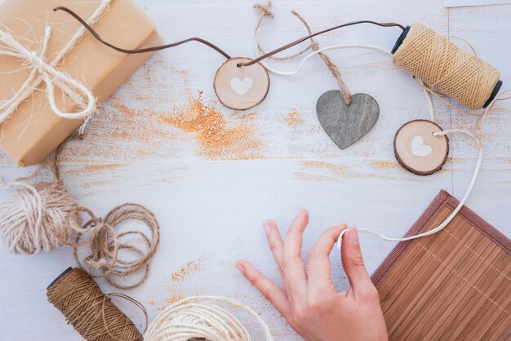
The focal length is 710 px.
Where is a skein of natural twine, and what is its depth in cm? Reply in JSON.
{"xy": [446, 67], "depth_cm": 65.8}
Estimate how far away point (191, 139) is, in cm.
70.0
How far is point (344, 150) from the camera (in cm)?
69.6
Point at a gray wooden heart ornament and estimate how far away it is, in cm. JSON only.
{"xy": [347, 117], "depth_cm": 69.0}
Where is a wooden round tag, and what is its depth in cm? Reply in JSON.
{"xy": [241, 84], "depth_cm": 69.1}
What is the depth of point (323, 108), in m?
0.69
